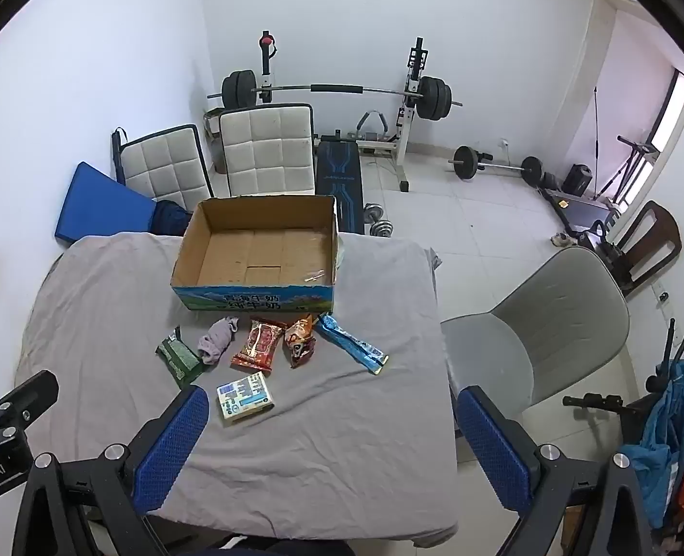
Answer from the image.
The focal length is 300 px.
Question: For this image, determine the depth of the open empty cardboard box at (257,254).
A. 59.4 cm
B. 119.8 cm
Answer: A

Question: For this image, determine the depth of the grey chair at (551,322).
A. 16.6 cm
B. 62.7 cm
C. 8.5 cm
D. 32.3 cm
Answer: B

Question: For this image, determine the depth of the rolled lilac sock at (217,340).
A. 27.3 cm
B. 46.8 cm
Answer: B

